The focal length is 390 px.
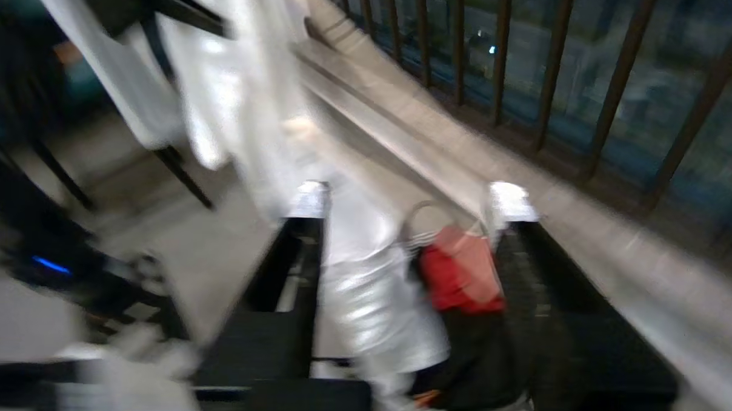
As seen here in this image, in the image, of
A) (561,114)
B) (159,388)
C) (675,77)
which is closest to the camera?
(159,388)

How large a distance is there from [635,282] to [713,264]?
0.126 metres

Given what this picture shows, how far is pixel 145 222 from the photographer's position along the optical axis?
1538mm

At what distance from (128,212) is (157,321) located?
1154 mm

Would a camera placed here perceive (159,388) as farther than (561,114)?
No

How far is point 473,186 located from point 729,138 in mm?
565

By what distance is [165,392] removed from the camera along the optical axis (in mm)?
442

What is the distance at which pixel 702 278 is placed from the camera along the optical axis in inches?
27.31

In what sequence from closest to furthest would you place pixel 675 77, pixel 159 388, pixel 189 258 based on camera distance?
pixel 159 388, pixel 675 77, pixel 189 258

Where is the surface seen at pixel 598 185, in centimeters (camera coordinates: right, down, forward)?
(49.3, -4.2, 81.7)

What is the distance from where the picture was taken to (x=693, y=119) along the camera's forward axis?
591 mm

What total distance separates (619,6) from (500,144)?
0.422 m

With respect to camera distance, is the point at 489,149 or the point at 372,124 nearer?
the point at 489,149

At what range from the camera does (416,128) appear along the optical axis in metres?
1.148

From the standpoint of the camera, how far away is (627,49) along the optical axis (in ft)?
2.049

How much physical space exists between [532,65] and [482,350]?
0.604 m

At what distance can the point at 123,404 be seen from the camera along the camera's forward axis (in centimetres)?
35.5

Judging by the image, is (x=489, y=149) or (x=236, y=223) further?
(x=236, y=223)

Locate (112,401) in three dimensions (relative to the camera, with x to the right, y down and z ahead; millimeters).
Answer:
(-218, 169, 341)

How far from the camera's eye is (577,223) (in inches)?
32.55

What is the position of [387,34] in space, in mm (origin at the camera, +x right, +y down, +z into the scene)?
(70, -544, 1255)

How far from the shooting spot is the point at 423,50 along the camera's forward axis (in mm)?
1096

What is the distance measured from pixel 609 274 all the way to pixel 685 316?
0.141 m
